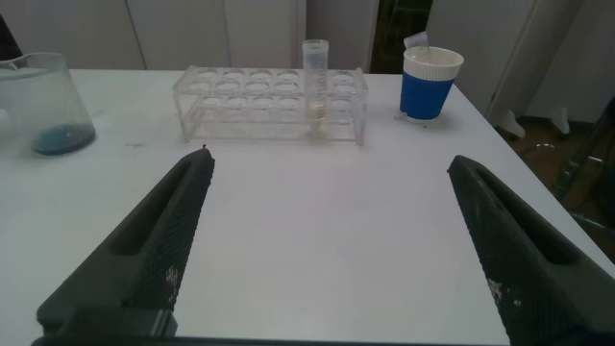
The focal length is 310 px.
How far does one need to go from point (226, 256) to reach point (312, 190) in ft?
0.39

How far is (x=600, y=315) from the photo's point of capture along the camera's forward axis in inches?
2.45

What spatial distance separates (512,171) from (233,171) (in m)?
0.34

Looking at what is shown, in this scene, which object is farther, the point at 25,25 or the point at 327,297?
the point at 25,25

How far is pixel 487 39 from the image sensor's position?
4.551ft

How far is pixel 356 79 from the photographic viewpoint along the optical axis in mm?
412

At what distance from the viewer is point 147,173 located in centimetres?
36.5

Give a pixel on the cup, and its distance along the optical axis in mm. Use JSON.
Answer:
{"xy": [430, 86], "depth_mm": 415}

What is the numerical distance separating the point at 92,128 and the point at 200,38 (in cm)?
104.3

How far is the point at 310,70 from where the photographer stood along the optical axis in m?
0.37

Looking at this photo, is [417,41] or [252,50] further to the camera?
[252,50]

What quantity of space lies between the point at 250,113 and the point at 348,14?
90.5 centimetres

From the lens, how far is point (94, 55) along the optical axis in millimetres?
1271

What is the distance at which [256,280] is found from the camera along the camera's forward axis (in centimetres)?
26.0

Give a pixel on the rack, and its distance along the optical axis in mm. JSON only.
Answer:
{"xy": [249, 96], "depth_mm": 395}

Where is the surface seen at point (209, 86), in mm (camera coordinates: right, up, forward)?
(-124, 116, 402)

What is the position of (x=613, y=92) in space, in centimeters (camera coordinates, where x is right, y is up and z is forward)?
(165.9, 45.1, 166.3)

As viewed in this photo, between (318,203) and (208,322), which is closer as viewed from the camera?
(208,322)

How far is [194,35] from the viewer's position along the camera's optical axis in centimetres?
130.1
